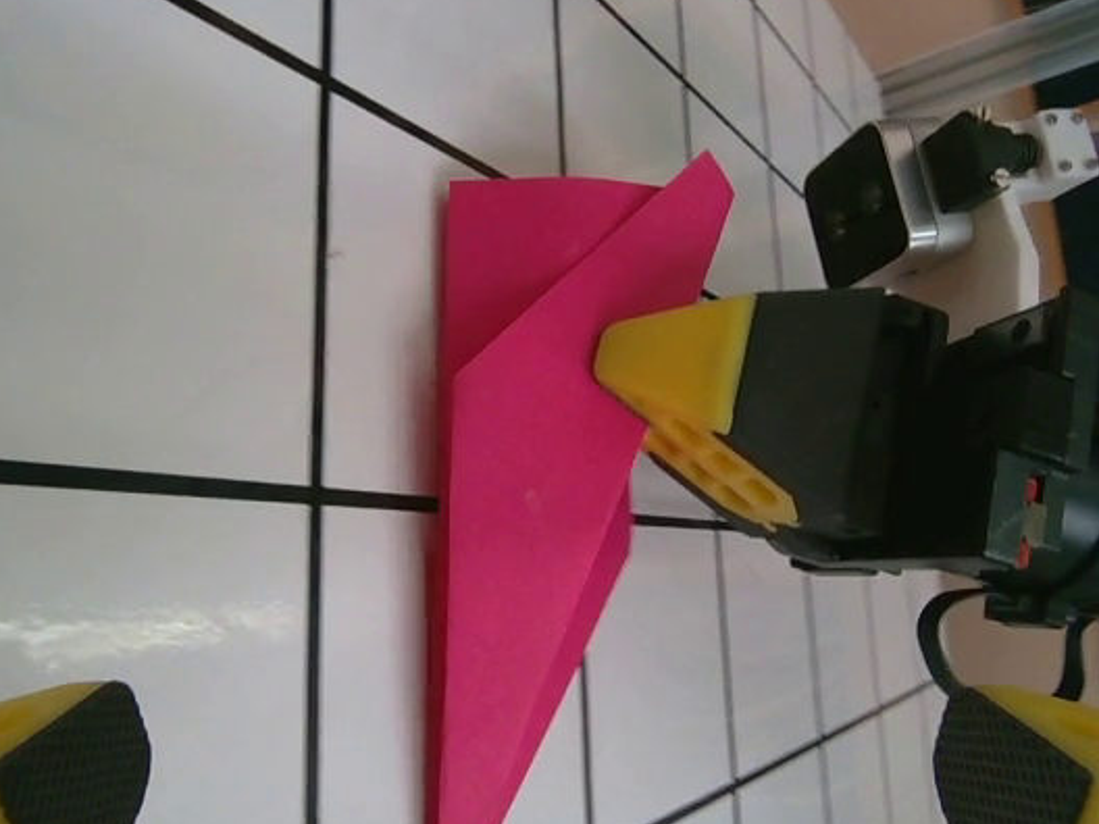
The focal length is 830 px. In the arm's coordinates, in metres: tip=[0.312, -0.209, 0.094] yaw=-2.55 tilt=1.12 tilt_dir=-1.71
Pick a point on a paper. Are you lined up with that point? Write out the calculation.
Paper: at (554, 261)
Where the gripper would land if lowered straight down: (144, 697)
Error right in the image ≈ 0.084 m
Error up in the image ≈ 0.110 m
Image right, in the arm's axes = (cos(yaw), sin(yaw)) = (cos(-2.55), sin(-2.55)) = (-0.830, -0.558)
Image up, in the arm's axes = (-sin(yaw), cos(yaw)) = (0.558, -0.830)
Move = error right × image right + error up × image up = 0.084 × (-0.830, -0.558) + 0.110 × (0.558, -0.830) = (-0.008, -0.138) m
Goal = tip + move = (0.312, -0.209) + (-0.008, -0.138) = (0.304, -0.347) m
Length of the move = √((-0.008)² + (-0.138)²) = 0.138 m
Lined up (within 0.02 m)? 0.138 ≥ 0.02, so no
